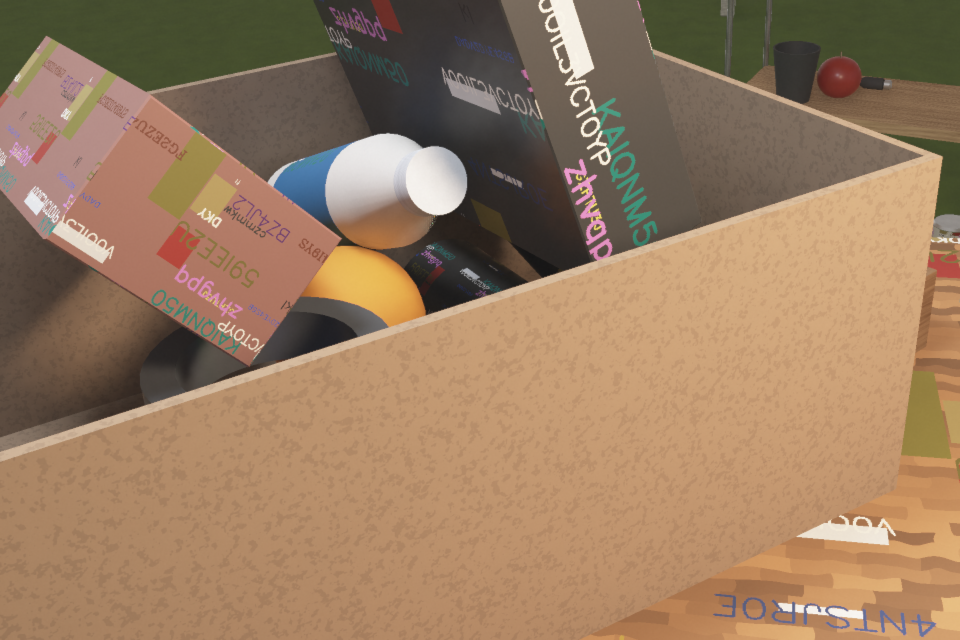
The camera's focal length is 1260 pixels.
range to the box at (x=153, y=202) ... 465 mm
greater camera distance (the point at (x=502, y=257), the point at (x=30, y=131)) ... The point at (x=502, y=257)
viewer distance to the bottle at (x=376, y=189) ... 569 mm
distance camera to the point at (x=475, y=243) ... 789 mm
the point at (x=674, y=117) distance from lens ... 664 mm
